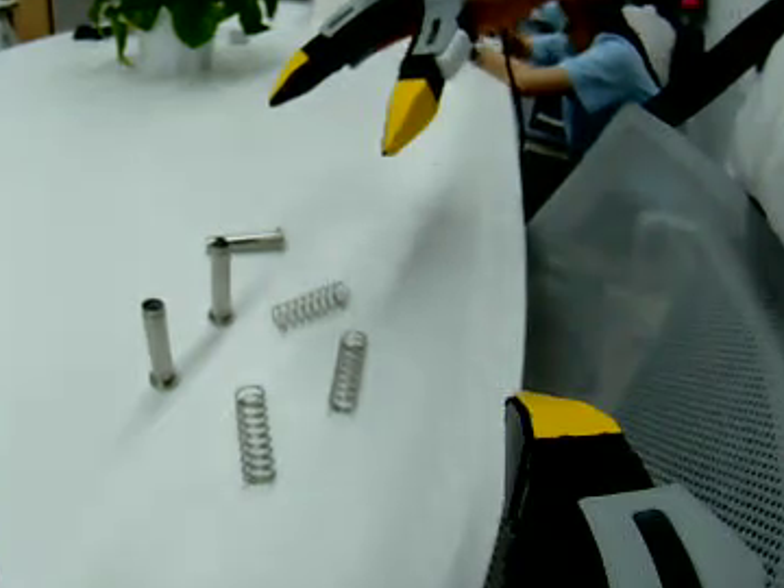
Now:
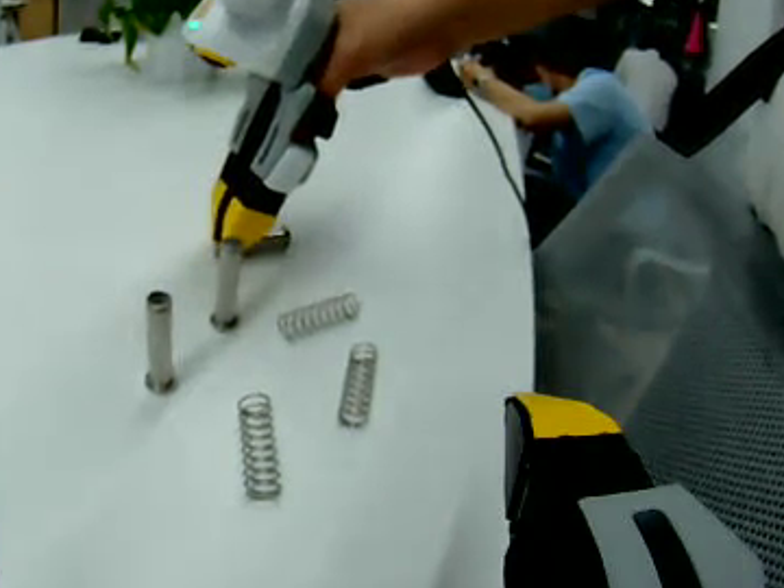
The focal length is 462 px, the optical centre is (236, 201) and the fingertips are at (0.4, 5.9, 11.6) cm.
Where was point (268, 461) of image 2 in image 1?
[263, 448]
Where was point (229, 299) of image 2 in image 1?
[223, 295]
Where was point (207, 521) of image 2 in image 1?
[207, 509]
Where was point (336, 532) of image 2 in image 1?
[328, 512]
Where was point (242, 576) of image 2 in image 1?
[241, 556]
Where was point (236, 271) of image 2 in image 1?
[228, 267]
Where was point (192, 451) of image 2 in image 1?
[192, 443]
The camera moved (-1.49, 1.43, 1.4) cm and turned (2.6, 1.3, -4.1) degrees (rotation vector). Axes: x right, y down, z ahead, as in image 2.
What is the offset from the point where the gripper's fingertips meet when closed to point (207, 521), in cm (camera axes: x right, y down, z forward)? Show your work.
Match in image 1: (207, 509)
Lens distortion: too large to triangulate
Estimated depth ≈ 15.9 cm
Right of the camera ≈ -1.2 cm
Down from the camera ≈ 13.3 cm
From the fingertips = (right, down, depth) - fingertips = (-1.2, 13.3, 15.9) - (0.4, 5.9, 11.6) = (-1.6, 7.4, 4.3) cm
Would the fingertips close on that exact spot? no
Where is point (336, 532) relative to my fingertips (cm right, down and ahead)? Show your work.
Match in image 1: (328, 512)
Lens distortion: too large to triangulate
Estimated depth ≈ 15.7 cm
Right of the camera ≈ 4.3 cm
Down from the camera ≈ 14.1 cm
From the fingertips = (right, down, depth) - fingertips = (4.3, 14.1, 15.7) - (0.4, 5.9, 11.6) = (3.9, 8.2, 4.1) cm
Would the fingertips close on that exact spot? no
